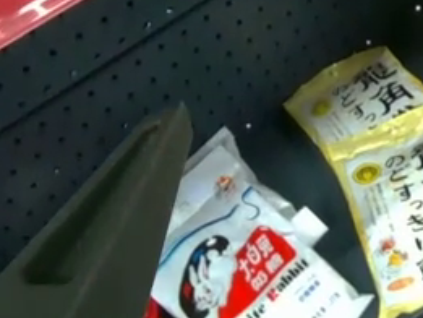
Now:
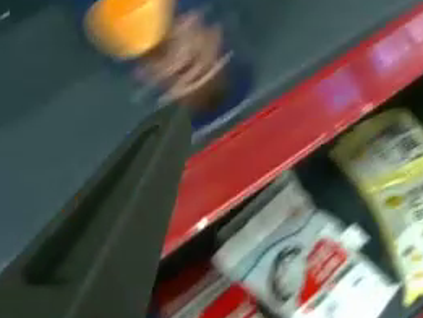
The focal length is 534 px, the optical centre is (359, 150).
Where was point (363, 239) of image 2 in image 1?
[321, 229]
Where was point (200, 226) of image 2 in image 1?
out of view
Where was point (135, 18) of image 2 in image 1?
out of view
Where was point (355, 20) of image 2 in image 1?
out of view
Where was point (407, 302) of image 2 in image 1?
out of view
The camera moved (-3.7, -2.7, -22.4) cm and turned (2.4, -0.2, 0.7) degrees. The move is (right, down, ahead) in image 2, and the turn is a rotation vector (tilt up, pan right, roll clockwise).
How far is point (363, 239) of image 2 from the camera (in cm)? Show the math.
Match in image 1: (321, 229)
Lens distortion: small
Without the rotation = (321, 229) rotated by (-2.4, 0.2, -0.7) degrees = (324, 252)
Parallax in x = 324 - 363 = -39 px
Pixels from centre = 324 - 359 = -35 px
Depth = (focal length * move right - pixels from centre * move ahead) / parallax = (534 * (-3.7) - (-35) * (-22.4)) / (-39) = (-1975.8 - 784) / (-39) = -2759.8 / (-39) = 70.8 cm
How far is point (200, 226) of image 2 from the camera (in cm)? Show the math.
Match in image 1: out of view, so can't triangulate
Estimated depth: about 32.9 cm
